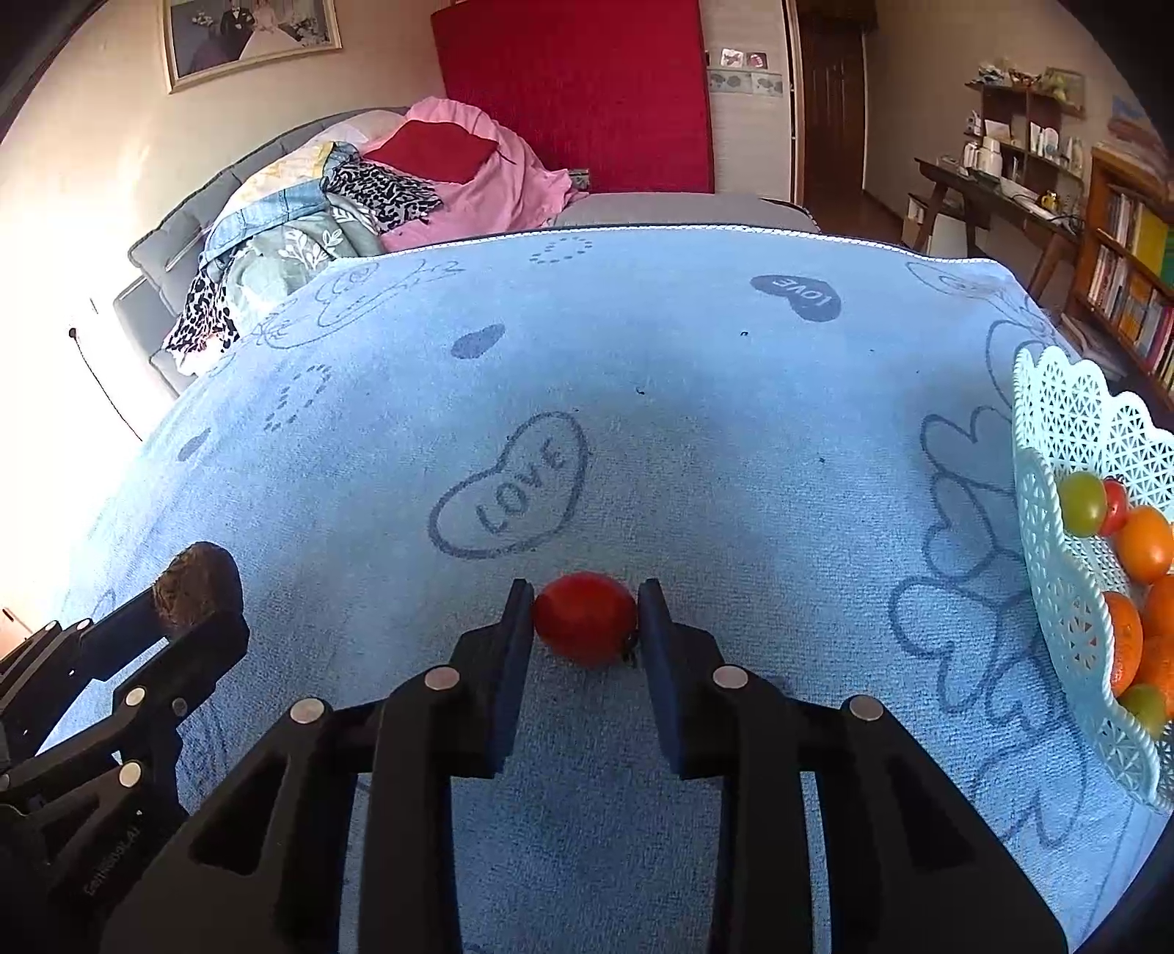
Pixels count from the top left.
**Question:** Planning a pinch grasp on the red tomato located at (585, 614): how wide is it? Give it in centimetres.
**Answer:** Approximately 2.7 cm.

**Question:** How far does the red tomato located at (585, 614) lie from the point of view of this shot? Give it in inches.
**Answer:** It's about 4.5 in away.

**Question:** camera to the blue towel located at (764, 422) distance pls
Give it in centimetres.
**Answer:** Estimated at 18.6 cm.

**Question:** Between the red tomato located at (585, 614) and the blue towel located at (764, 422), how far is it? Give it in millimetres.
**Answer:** I get 122 mm.

